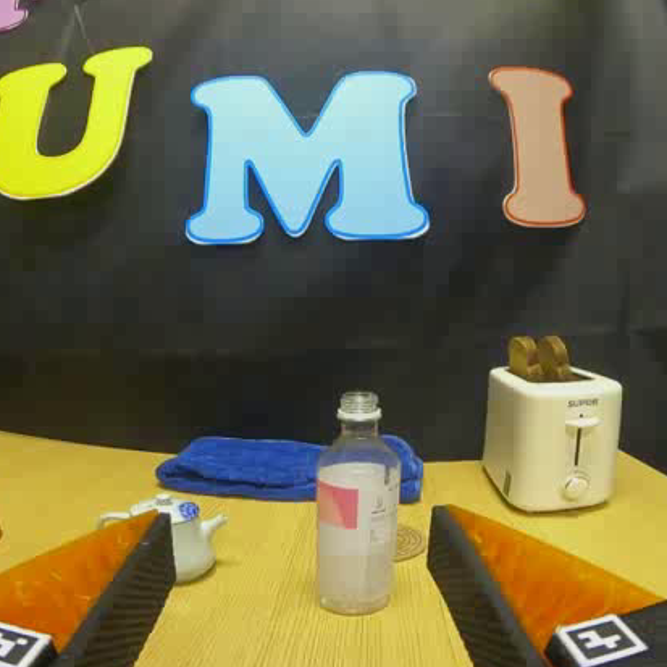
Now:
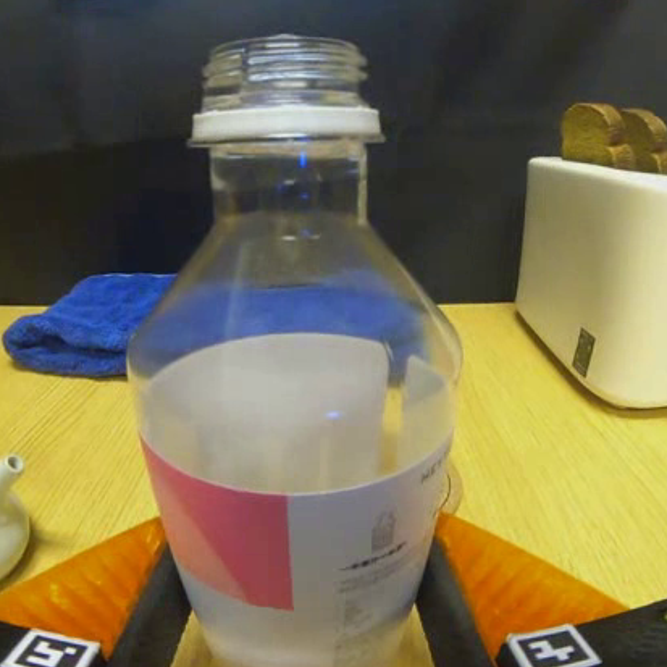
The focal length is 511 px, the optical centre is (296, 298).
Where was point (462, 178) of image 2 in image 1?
[449, 379]
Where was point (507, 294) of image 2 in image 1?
[480, 450]
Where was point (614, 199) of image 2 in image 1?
[519, 400]
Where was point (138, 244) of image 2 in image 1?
[237, 417]
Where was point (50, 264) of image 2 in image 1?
[163, 425]
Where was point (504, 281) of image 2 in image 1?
[478, 445]
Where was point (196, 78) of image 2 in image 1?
[282, 313]
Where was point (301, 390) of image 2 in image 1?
[359, 473]
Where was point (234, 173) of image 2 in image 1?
[345, 425]
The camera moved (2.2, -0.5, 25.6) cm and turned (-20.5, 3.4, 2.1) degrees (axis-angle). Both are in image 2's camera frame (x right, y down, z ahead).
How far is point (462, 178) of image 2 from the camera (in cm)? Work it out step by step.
Match in image 1: (449, 379)
Lens distortion: too large to triangulate
Estimated depth ≈ 42.3 cm
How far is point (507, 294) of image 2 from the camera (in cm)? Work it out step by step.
Match in image 1: (480, 450)
Lens distortion: too large to triangulate
Estimated depth ≈ 45.9 cm
